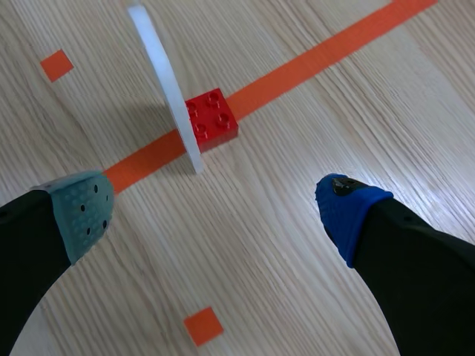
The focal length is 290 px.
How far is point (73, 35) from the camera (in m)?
0.224
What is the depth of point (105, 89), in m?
0.216
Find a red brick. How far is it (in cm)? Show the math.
Location: (211, 119)
Opposite edges: (201, 95), (221, 143)
Size in pixels = sqrt((221 - 201)^2 + (143 - 95)^2) = 52 px
True size: about 3.4 cm
Distance = focal length * true size / size in pixels = 290 * 3.4 / 52 = 19.0 cm
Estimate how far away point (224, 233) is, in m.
0.198
